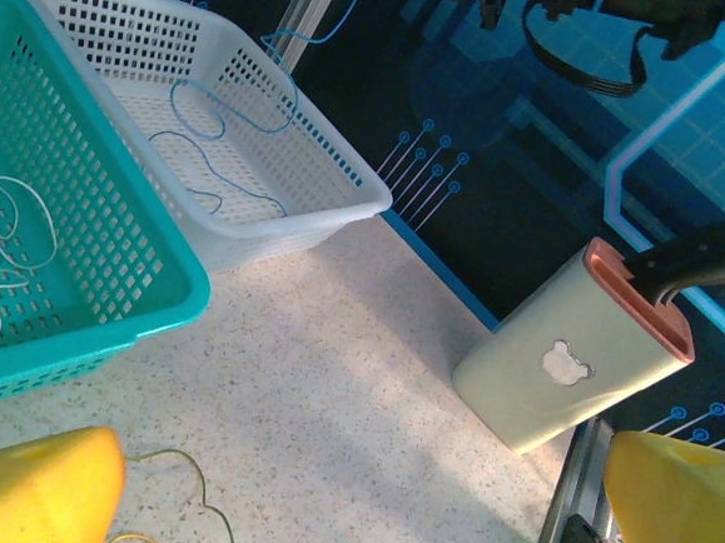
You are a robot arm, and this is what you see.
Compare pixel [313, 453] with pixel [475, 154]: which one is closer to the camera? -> pixel [313, 453]
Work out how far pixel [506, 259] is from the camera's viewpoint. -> approximately 71.2 cm
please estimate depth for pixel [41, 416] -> approximately 29.5 cm
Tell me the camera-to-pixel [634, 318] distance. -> approximately 42.8 cm
